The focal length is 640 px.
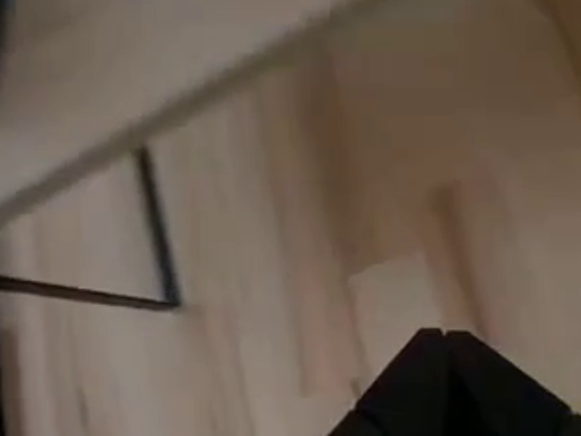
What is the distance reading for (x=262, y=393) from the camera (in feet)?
1.094

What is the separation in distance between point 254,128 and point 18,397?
227 millimetres

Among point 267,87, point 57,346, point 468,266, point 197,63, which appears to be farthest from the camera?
point 57,346

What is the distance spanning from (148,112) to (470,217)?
0.521ft

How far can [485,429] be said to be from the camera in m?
0.069

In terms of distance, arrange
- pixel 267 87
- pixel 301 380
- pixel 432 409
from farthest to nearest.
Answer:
pixel 267 87, pixel 301 380, pixel 432 409

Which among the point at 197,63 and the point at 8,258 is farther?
the point at 8,258

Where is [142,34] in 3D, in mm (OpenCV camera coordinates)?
(-46, -58, 218)

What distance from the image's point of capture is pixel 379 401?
0.247 feet

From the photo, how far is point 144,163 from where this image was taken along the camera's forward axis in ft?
1.350

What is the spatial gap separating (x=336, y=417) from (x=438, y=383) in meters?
0.242

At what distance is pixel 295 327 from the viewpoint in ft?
1.088

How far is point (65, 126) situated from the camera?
226 millimetres

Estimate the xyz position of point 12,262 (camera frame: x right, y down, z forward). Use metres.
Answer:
(-0.180, 0.030, 0.453)

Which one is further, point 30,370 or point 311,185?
point 30,370

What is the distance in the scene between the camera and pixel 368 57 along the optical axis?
344 millimetres

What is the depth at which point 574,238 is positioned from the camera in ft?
0.878

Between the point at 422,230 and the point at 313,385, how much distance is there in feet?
0.314

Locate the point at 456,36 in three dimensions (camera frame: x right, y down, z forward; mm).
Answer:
(85, -93, 320)

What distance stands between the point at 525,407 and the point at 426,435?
0.046 ft

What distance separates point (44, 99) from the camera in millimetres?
234

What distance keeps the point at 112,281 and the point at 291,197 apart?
0.129 meters
